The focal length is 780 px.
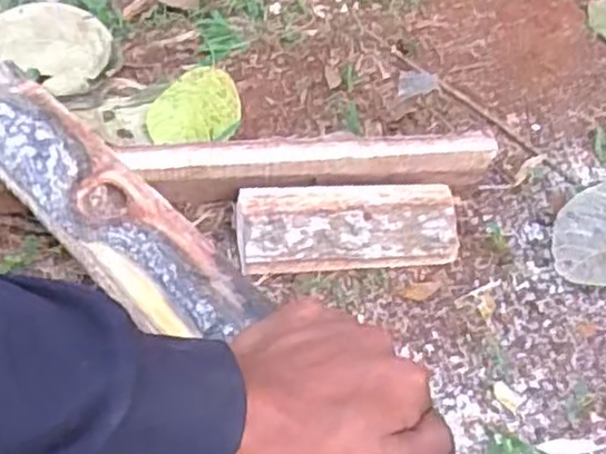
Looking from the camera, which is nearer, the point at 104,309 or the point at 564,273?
the point at 104,309

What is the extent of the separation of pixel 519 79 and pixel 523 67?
0.077 feet

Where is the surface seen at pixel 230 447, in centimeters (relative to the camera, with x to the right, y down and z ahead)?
(-3.1, 9.5, 33.4)

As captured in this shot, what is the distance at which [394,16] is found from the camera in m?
0.852

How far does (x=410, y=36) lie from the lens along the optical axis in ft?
2.701

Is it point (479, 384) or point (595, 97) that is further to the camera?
point (595, 97)

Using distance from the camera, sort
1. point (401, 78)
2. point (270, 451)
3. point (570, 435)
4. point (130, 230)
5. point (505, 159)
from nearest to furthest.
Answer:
point (270, 451)
point (130, 230)
point (570, 435)
point (505, 159)
point (401, 78)

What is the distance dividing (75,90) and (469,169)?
0.381m

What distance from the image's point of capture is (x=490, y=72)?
0.787m

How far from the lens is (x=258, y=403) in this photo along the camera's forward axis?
343 millimetres

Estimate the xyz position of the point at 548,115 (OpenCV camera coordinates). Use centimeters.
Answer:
(22.9, -10.5, 74.2)

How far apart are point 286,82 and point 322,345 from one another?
0.443 meters

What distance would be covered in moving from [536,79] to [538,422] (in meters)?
0.374

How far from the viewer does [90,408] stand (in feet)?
0.970

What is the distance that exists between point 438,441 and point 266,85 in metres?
0.481

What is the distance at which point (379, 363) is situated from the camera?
0.364m

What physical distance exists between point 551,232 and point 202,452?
40.8 centimetres

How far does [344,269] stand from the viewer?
23.81 inches

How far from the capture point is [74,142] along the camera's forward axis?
50.3 centimetres

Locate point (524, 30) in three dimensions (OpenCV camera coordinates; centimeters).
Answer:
(23.5, -20.9, 84.5)

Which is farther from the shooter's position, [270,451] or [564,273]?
[564,273]

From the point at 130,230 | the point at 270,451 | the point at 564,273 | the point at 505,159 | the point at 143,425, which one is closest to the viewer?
the point at 143,425

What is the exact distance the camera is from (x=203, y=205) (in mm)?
627
